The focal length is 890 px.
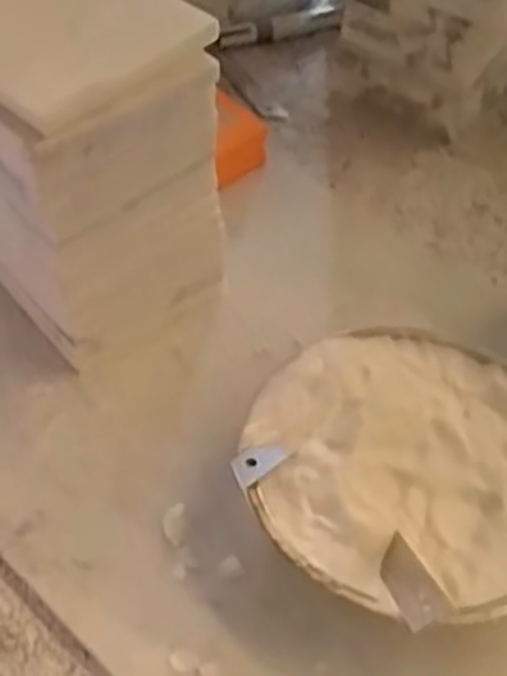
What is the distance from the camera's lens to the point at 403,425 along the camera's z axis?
414mm

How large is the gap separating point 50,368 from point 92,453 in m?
0.06

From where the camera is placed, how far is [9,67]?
1.233ft

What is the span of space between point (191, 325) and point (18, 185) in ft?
0.47

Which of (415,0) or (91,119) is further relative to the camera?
(415,0)

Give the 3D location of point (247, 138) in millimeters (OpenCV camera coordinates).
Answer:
(-5, -124, 565)

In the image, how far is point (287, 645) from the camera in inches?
15.19

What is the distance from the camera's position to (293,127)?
647mm

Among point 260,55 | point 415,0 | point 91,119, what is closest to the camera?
point 91,119

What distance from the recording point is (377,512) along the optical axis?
1.276 ft

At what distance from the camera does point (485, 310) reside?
20.66 inches

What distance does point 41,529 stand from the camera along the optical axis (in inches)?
16.46

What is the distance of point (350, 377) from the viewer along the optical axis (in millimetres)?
427

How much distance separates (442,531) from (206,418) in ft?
0.43

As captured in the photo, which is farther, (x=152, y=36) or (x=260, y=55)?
(x=260, y=55)

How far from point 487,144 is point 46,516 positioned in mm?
397

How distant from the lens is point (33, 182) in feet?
1.23

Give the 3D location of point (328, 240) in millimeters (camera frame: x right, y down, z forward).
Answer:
(44, -59, 558)

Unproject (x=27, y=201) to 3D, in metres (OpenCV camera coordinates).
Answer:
(-0.102, -0.061, 0.395)

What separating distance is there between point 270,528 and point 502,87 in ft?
1.38

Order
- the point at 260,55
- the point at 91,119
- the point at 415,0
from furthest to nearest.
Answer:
1. the point at 260,55
2. the point at 415,0
3. the point at 91,119

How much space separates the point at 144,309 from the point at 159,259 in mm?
29

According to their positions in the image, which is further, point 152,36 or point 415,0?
point 415,0
